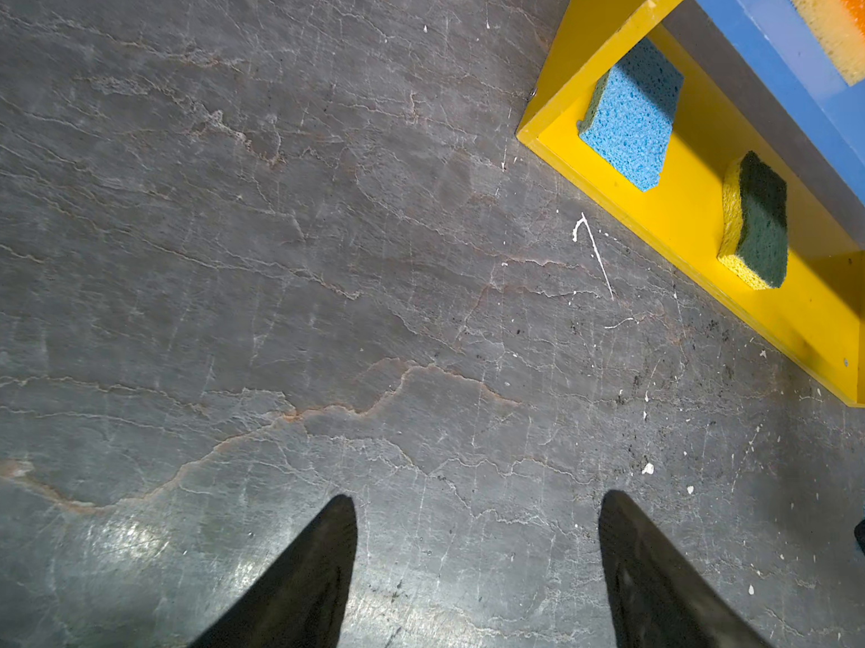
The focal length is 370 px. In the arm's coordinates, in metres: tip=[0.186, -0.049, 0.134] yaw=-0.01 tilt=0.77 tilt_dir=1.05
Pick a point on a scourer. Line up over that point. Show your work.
Scourer: pixel (755, 188)
Where the gripper would land: (374, 446)
Offset right in the picture ≈ 0.335 m
Offset up in the picture ≈ 0.200 m
Picture right, in the arm's axes = (cos(yaw), sin(yaw)) = (cos(-0.01), sin(-0.01)) = (1.000, -0.010)
Picture up, in the arm's axes = (-sin(yaw), cos(yaw)) = (0.010, 1.000)
Move = offset right · picture right + offset up · picture up = 0.335 · (1.000, -0.010) + 0.200 · (0.010, 1.000) = (0.337, 0.197) m
Target = tip + move = (0.186, -0.049) + (0.337, 0.197) = (0.523, 0.148) m
Length of the move = √(0.337² + 0.197²) = 0.390 m
Lined up before moving (within 0.02 m)? 0.390 ≥ 0.02, so no
